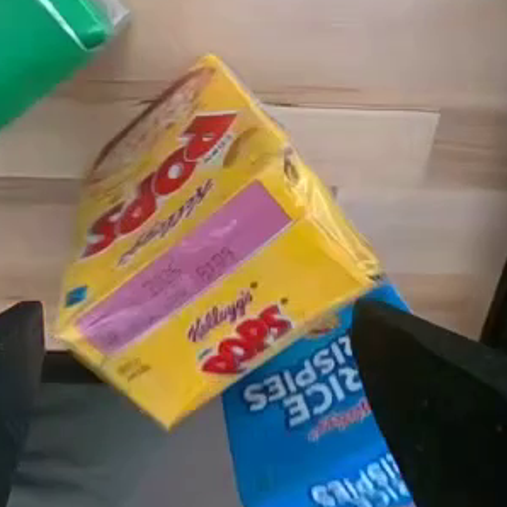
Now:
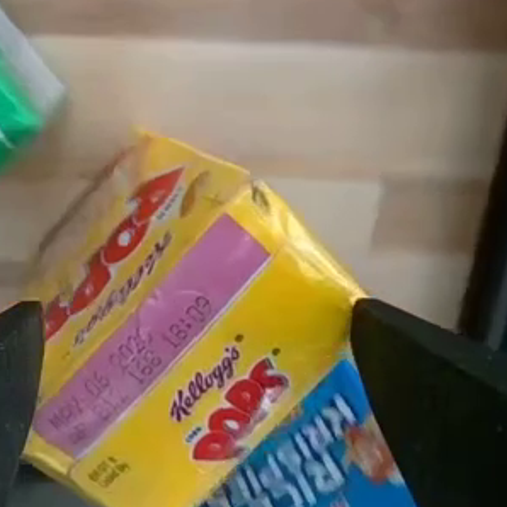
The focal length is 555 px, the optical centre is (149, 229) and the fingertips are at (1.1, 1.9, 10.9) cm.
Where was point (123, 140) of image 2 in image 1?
[182, 65]
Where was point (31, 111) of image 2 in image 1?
[104, 22]
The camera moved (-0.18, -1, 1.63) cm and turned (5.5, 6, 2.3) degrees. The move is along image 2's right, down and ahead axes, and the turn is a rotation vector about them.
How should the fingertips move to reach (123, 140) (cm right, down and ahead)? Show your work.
Match in image 1: (182, 65)
Lens distortion: small
Without the rotation = (182, 65) rotated by (-5.5, -6, -2.3) degrees = (118, 122)
Parallax in y = 122 - 140 = -18 px
Pixels from centre = 122 - 229 = -107 px
Depth = (focal length * move down - pixels from centre * move ahead) / parallax = (555 * (-1) - (-107) * 1.63) / (-18) = (-555 - (-174.41)) / (-18) = -380.59 / (-18) = 21.1 cm
Right of the camera = (x - centre x) * depth / focal length = (123 - 149) * 21.1 / 555 = -1.0 cm
Down from the camera = (y - centre y) * depth / focal length = (140 - 229) * 21.1 / 555 = -3.4 cm
Offset = (right, down, depth) - fingertips = (-1.0, -3.4, 21.1) - (1.1, 1.9, 10.9) = (-2.1, -5.3, 10.2) cm
Between the fingers? no
